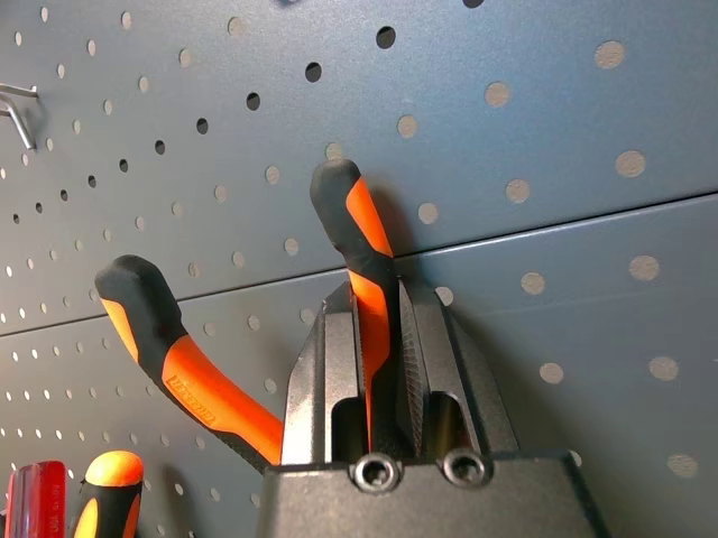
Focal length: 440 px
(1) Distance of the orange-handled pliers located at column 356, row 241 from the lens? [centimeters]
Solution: roughly 11.0cm
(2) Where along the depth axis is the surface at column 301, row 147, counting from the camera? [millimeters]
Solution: roughly 143mm
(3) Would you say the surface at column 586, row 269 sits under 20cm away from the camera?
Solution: yes
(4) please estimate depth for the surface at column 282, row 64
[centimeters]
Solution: roughly 14.1cm
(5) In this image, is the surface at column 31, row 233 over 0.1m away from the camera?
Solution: yes
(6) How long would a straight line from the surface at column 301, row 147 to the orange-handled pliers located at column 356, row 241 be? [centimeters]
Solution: roughly 4.9cm
